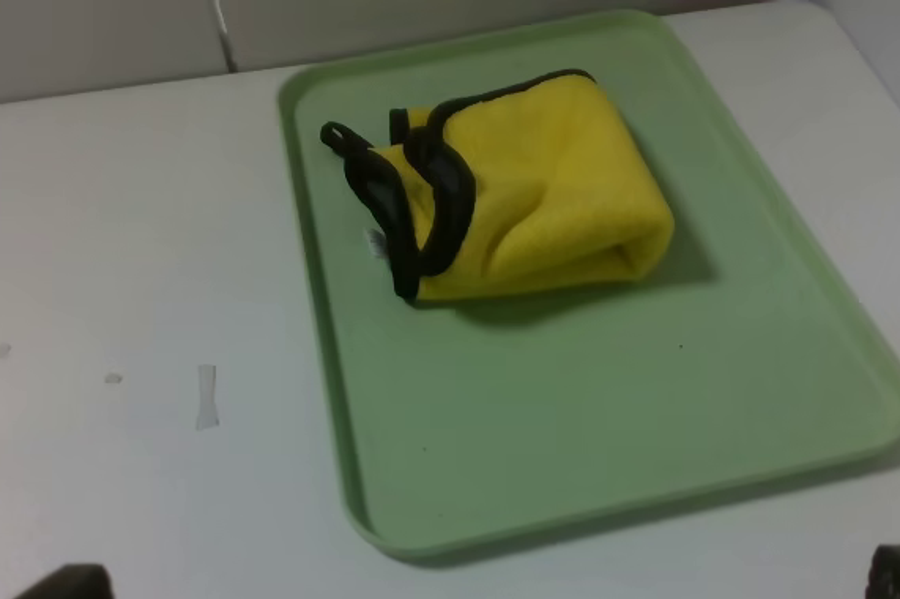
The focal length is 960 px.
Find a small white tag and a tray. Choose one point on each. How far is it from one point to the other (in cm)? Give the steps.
Small white tag: pixel (380, 248), depth ≈ 53.4 cm
Tray: pixel (503, 418), depth ≈ 45.7 cm
Offset in the image plane ≈ 11.2 cm
Depth offset = 53.4 - 45.7 = 7.7 cm
Straight-line distance = √(offset in the image plane² + depth offset²) = √(11.2² + 7.7²) = 13.6 cm
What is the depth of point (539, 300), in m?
0.504
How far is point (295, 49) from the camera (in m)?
0.631
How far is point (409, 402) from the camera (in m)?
0.466
